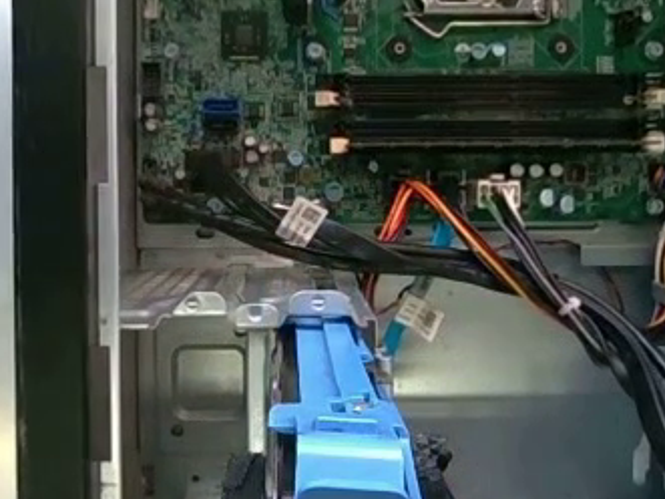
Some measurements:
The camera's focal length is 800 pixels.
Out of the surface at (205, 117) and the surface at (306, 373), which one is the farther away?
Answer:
The surface at (205, 117) is the more distant one.
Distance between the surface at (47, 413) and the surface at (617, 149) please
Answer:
That's roughly 0.275 meters.
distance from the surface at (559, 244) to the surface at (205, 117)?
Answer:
My estimate is 0.177 meters.
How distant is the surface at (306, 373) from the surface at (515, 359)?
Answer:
0.244 meters
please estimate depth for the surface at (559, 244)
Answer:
Maybe 0.384 meters.
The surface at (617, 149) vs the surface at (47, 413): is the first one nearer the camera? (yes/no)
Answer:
No
